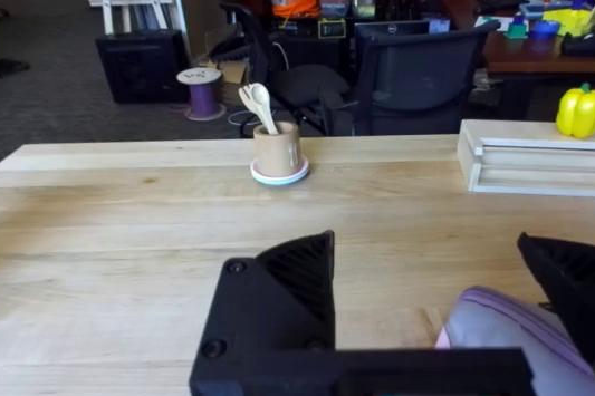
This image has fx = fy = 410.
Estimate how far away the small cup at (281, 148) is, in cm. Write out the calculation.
Physical size ≈ 5.6 cm
Edges: (256, 152), (299, 147)
Size in the image = √((299 − 256)² + (152 − 147)²) = 43 px
Depth = focal length × physical size / size in the image = 410 × 5.6 / 43 = 53.4 cm
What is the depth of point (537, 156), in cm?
52.1
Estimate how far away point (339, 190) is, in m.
0.510
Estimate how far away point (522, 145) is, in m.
0.513
